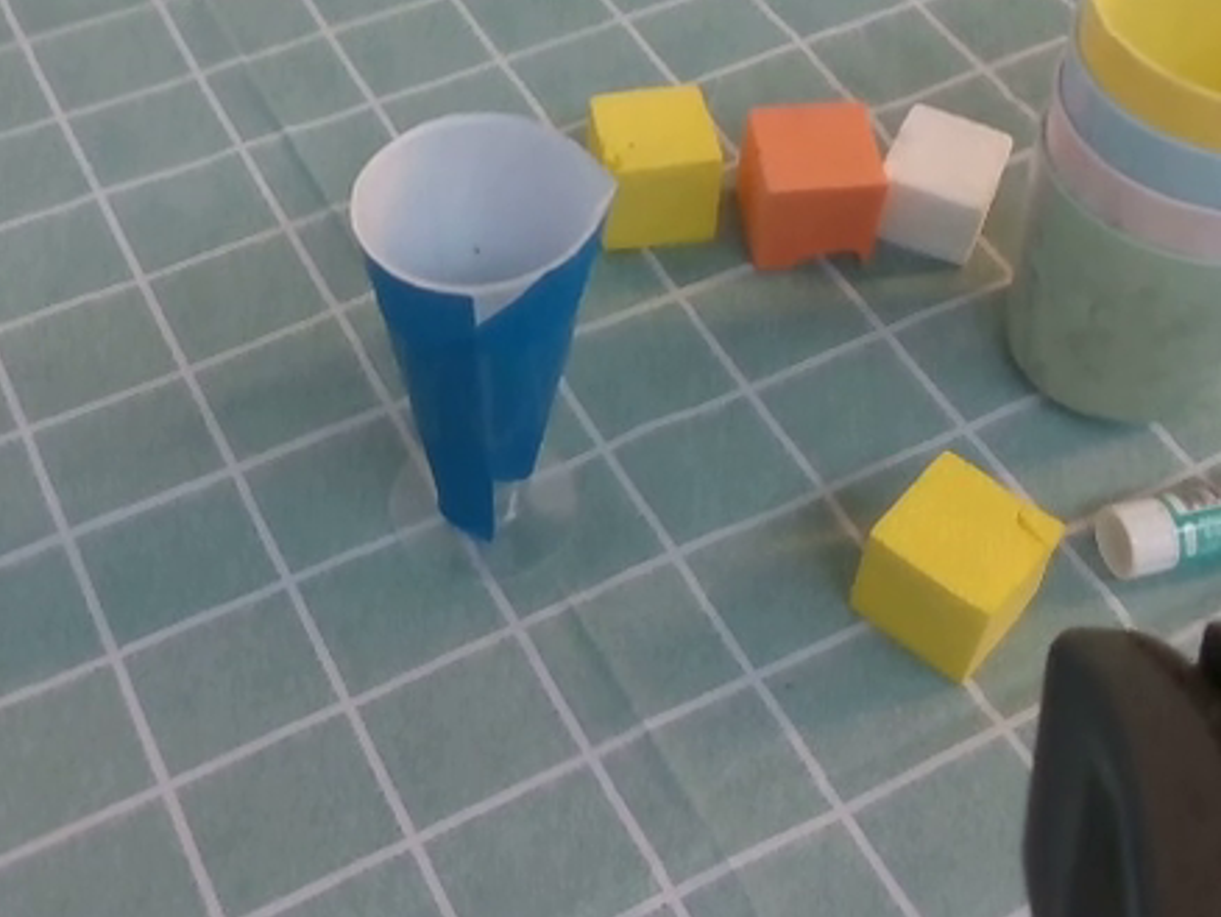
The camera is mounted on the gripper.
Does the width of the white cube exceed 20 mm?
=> Yes
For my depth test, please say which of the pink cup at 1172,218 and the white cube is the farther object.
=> The white cube is farther.
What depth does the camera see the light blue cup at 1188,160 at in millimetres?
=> It's roughly 390 mm from the lens.
